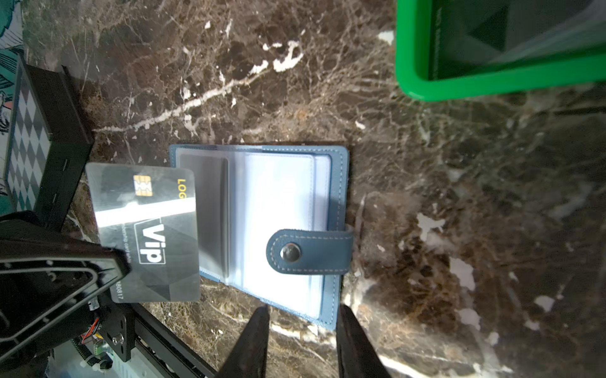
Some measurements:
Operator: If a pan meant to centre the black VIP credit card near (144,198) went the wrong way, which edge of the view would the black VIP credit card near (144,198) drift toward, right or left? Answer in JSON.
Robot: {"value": "left"}
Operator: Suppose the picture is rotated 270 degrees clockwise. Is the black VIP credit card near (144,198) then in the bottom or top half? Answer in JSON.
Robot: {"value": "bottom"}
